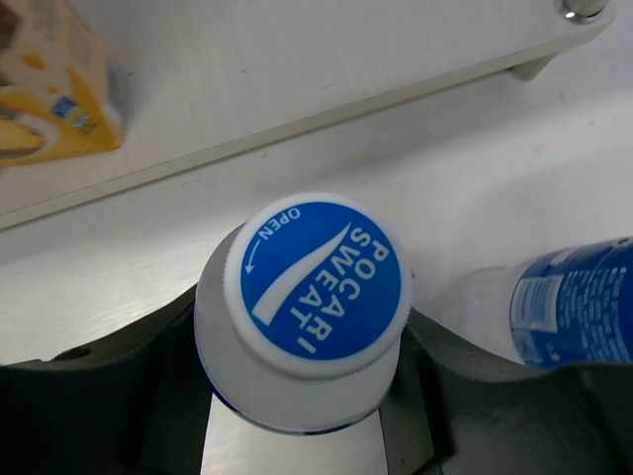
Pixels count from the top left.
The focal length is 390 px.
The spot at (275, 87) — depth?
22.6 cm

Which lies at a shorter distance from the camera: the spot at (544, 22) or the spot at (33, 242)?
the spot at (544, 22)

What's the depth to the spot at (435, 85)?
23.7 cm

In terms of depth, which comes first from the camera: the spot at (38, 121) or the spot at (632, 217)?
the spot at (38, 121)

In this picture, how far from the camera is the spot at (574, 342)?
13.1 cm

